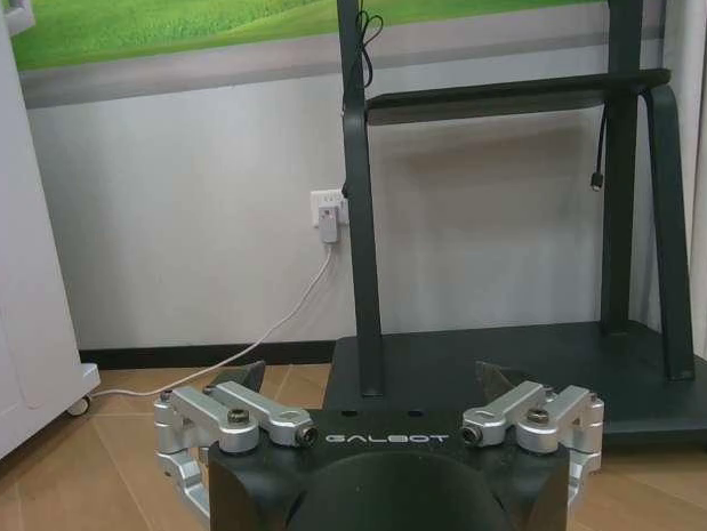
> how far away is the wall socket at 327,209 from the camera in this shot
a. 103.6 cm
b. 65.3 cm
a
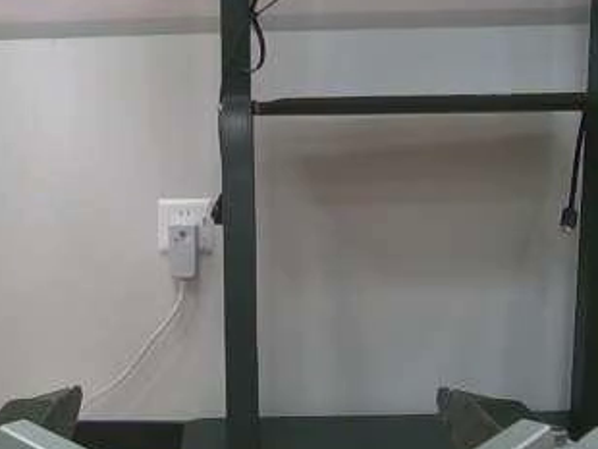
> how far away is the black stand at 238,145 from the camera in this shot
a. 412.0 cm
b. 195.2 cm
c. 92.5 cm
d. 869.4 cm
c
